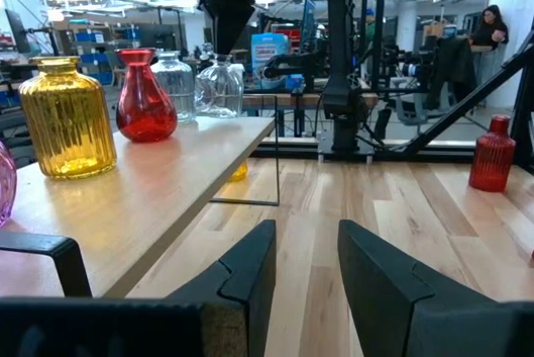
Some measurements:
Would a student be correct in claiming the camera is closer to the red vase near (145, 115) than to the amber ribbed vase near (63, 94)? Return JSON.

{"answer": "no"}

In a 1x2 grid whose cells are indexed by increasing x, which cell contains the red vase near (145, 115), column 0 or column 1? Return JSON.

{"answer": "column 0"}

Reading the picture like a line of English text, which of the amber ribbed vase near (63, 94) or the red vase near (145, 115) would you reach last? Return JSON.

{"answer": "the red vase"}

